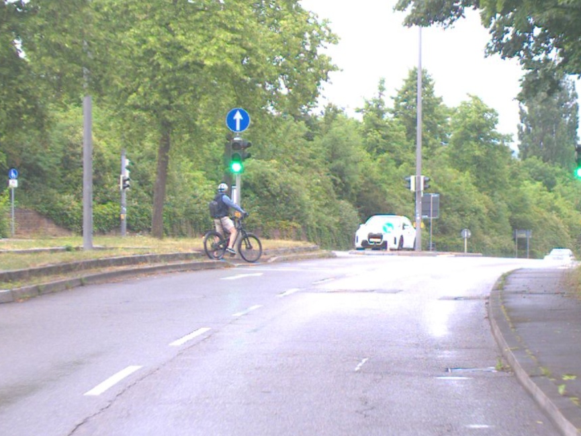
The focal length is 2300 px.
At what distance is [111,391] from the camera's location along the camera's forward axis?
17495 mm

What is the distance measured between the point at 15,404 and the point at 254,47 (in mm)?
41235

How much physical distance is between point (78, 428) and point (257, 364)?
18.4ft

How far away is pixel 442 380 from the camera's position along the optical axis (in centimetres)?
1917

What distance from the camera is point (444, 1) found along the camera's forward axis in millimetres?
31524

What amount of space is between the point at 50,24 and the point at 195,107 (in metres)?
19.8

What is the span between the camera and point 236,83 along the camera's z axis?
5712 centimetres

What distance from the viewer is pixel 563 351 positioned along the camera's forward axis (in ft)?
67.6

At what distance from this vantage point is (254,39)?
191 feet

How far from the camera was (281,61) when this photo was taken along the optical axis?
58.5 m

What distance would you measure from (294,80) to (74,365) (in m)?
49.1

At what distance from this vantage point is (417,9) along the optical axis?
106 feet

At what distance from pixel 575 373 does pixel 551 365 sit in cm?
85

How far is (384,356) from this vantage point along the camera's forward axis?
71.6ft

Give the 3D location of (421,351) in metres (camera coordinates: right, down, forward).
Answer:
(1.28, 1.29, 22.51)

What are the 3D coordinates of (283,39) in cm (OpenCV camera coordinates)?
(-18, -456, 5942)

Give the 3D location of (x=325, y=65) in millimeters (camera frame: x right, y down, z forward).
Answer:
(997, -4304, 65426)

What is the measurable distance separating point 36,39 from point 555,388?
71.3ft
